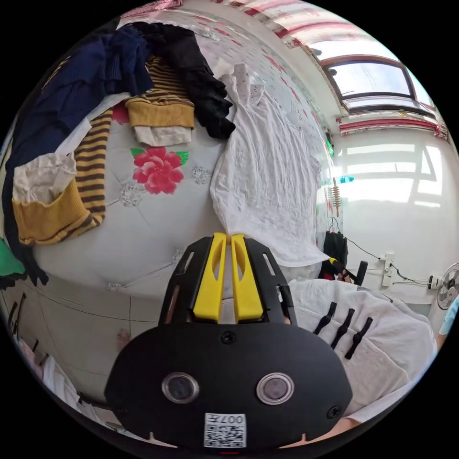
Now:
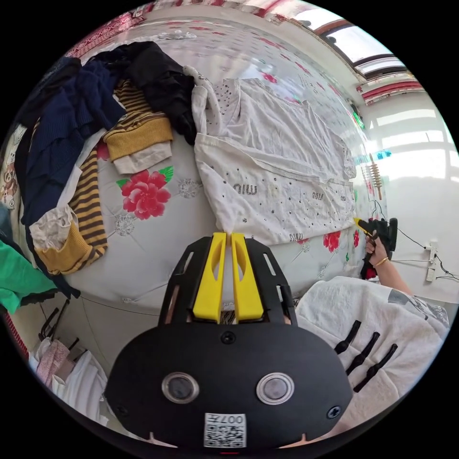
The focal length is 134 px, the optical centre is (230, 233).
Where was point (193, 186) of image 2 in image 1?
[204, 174]
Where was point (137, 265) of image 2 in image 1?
[137, 243]
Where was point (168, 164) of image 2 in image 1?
[185, 148]
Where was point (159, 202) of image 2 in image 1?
[172, 181]
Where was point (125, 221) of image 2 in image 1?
[132, 191]
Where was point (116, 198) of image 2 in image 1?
[126, 165]
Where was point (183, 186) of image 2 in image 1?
[196, 172]
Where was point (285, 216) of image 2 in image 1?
[269, 216]
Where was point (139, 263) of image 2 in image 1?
[140, 240]
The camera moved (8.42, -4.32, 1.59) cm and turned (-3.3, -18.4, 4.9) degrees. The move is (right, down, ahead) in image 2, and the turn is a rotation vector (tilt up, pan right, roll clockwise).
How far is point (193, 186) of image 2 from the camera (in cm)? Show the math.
Same point in image 1: (204, 174)
Lens distortion: small
With the camera's turn undone = (204, 174) rotated by (3.3, 18.4, -4.9) degrees = (242, 166)
Parallax in x = 242 - 193 = 49 px
Pixels from centre = 242 - 230 = 12 px
Depth = (focal length × move right - pixels from centre × move ahead) / parallax = (134 × 8.42 - 12 × 1.59) / 49 = (1128.28 - 19.08) / 49 = 1109.2 / 49 = 22.6 cm
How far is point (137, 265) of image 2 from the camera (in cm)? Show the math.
Same point in image 1: (137, 243)
Lens distortion: too large to triangulate
Estimated depth ≈ 19.7 cm
